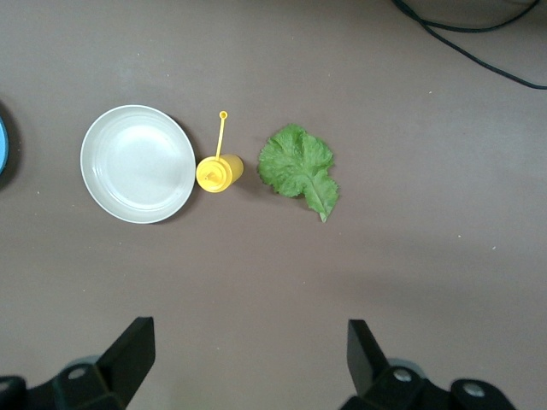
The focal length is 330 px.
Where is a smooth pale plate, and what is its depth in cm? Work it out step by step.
Pixel: (138, 160)
Edge pixels: (95, 121), (181, 207)
Span in the image = √((181 - 95)² + (207 - 121)²) = 122 px
Actual span ≈ 19.9 cm
Depth = focal length · actual span / span in the image = 330 · 19.9 / 122 = 53.8 cm
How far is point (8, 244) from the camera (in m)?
0.616
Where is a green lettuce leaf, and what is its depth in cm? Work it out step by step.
Pixel: (295, 160)
Edge pixels: (266, 144), (337, 190)
Span in the image = √((337 - 266)² + (190 - 144)²) = 85 px
Actual span ≈ 14.3 cm
Depth = focal length · actual span / span in the image = 330 · 14.3 / 85 = 55.5 cm
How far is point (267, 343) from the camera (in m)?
0.625
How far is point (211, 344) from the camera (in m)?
0.632
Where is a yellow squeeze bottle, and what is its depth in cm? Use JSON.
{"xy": [217, 171], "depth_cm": 42.1}
